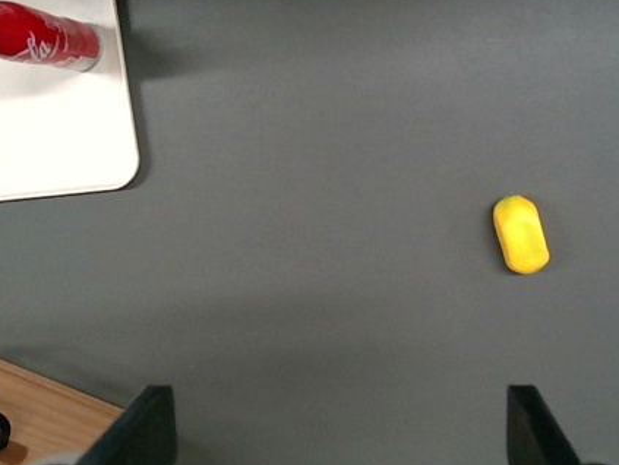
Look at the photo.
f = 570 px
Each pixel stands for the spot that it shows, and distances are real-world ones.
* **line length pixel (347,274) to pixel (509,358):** 0.201 meters
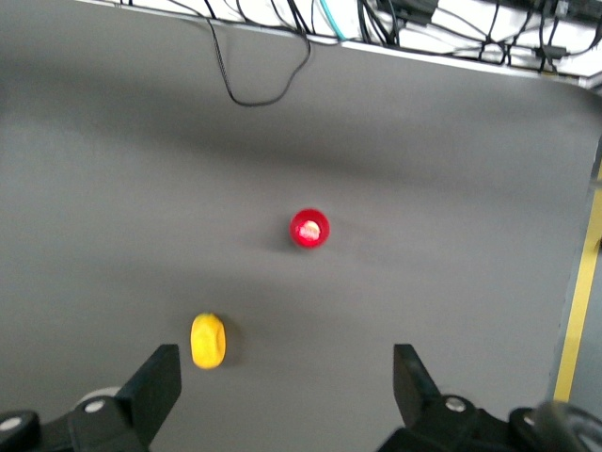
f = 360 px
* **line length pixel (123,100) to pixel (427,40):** 0.476 meters
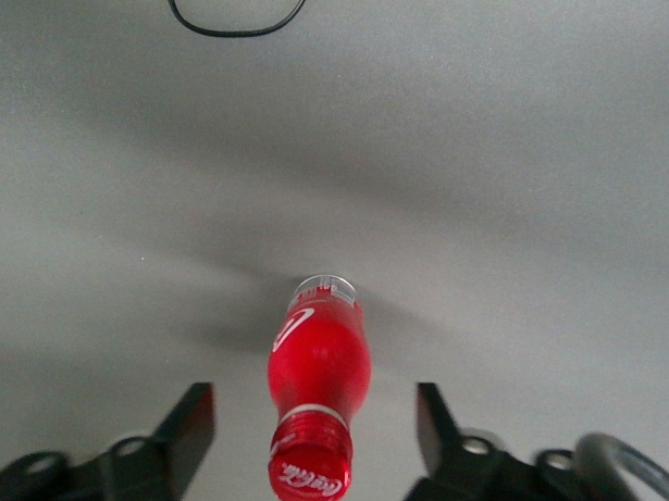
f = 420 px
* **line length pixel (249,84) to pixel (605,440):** 0.384 meters
